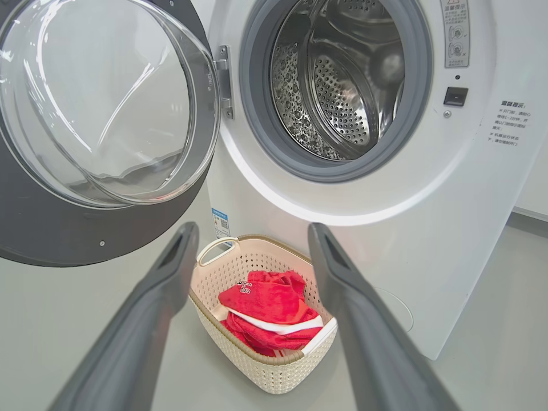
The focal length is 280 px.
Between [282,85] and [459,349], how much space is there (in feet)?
1.984

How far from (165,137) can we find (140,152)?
0.047m

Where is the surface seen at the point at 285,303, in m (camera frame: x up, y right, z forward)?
(-0.182, 0.021, 0.515)

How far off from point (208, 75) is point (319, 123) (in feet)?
0.657

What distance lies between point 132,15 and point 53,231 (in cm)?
28.6

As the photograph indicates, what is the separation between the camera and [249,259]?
640mm

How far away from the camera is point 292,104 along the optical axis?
0.526m

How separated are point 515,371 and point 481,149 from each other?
0.443 meters

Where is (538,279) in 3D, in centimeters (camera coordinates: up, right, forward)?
(-18.2, 64.4, 72.3)

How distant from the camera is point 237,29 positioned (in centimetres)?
49.3

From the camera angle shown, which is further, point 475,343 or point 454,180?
point 475,343

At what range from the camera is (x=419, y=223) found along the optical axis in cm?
43.7

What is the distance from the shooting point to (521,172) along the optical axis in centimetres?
34.6

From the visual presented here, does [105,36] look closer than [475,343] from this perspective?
Yes

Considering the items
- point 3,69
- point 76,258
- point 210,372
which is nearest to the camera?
point 3,69

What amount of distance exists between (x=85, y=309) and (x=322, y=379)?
554 mm

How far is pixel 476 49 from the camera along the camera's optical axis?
34.1 centimetres

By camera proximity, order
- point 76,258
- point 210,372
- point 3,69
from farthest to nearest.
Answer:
point 210,372, point 76,258, point 3,69

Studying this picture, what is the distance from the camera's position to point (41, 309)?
609 millimetres

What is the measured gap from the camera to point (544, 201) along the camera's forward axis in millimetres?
844

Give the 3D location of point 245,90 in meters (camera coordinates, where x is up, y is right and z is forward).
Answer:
(0.212, -0.054, 0.534)

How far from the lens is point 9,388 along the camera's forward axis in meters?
0.436

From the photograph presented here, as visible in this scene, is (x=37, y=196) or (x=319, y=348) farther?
(x=319, y=348)
